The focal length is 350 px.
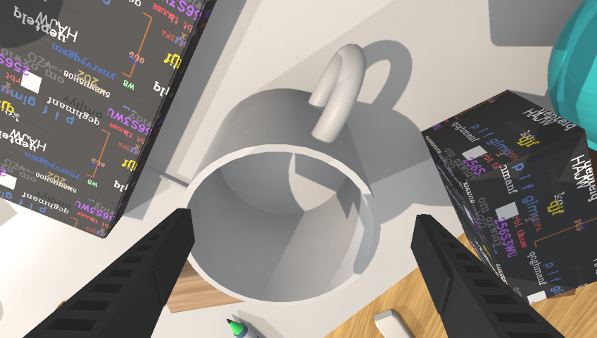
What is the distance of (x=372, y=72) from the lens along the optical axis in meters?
0.19

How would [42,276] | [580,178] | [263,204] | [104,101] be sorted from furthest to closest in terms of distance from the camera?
[42,276], [263,204], [104,101], [580,178]

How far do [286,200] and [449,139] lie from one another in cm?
10.4

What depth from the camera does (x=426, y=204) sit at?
9.20 inches

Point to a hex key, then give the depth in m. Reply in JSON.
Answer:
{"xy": [165, 177], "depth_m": 0.220}

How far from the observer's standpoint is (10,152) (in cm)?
18.7

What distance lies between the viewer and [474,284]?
101mm

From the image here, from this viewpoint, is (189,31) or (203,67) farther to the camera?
(203,67)

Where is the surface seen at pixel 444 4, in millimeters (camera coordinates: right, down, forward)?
(74, -83, 176)

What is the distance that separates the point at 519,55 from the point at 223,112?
166mm

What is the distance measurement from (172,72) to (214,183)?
0.06 m

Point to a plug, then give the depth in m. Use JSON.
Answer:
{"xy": [391, 325], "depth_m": 0.281}

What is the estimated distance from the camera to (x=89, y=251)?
0.25 metres

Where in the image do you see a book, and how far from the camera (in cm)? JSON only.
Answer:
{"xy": [87, 99], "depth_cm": 17.3}

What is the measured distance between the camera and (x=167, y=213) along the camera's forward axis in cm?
23.6

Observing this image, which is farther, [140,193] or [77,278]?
[77,278]

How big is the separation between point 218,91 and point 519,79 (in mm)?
168

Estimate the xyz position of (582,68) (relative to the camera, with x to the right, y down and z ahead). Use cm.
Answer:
(15.3, -5.4, 18.8)

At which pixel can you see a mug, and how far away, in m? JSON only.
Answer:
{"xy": [284, 198], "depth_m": 0.226}

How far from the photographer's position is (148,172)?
0.22m

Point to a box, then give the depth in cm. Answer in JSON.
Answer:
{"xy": [522, 193], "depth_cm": 15.7}

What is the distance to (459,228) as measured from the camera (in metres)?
0.24
